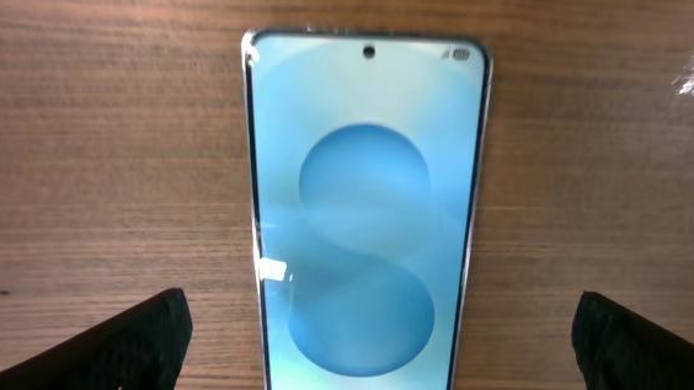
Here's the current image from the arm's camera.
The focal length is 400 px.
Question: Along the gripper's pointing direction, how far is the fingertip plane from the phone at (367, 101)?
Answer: Approx. 5.1 cm.

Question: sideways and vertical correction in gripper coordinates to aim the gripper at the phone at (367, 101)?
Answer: Left 0.6 cm and up 3.6 cm.

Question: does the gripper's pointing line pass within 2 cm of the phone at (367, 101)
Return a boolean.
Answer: false

